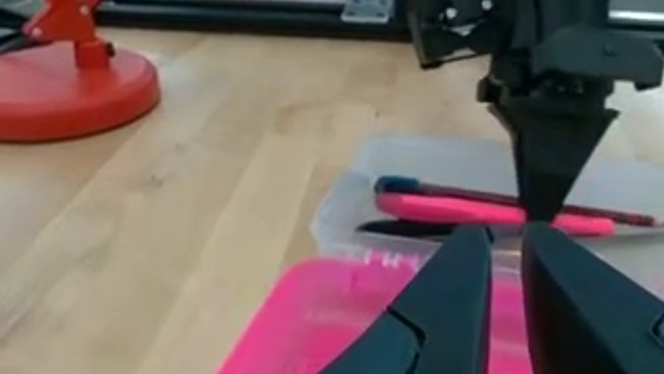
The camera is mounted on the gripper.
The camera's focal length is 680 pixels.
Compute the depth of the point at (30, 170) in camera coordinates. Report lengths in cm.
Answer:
49.7 cm
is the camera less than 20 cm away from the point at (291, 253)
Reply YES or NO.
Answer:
NO
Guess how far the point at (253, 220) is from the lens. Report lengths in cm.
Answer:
43.6 cm
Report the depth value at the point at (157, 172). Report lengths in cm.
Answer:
49.0 cm
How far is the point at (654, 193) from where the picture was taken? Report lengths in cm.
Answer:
43.9 cm
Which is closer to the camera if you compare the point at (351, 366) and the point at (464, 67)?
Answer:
the point at (351, 366)
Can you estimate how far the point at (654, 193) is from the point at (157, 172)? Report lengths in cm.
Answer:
34.3 cm
